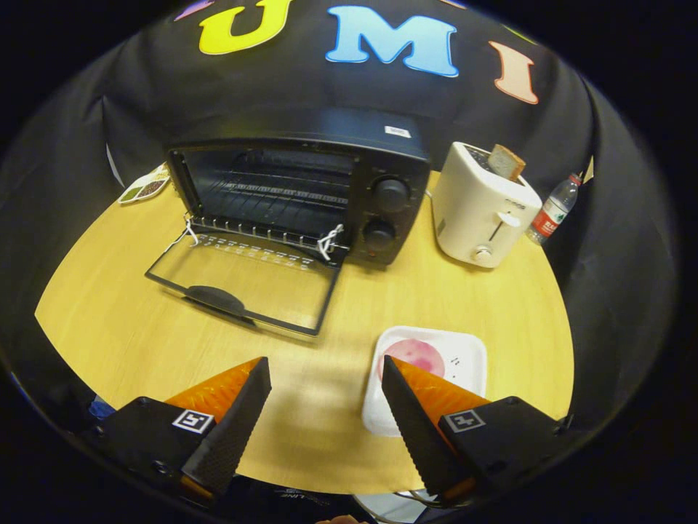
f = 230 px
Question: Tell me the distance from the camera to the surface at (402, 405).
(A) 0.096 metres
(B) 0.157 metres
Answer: (A) 0.096 metres

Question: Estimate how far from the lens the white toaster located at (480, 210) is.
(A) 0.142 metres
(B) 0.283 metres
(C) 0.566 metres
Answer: (B) 0.283 metres

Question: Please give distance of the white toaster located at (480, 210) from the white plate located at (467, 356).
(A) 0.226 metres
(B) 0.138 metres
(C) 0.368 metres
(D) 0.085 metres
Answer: (A) 0.226 metres

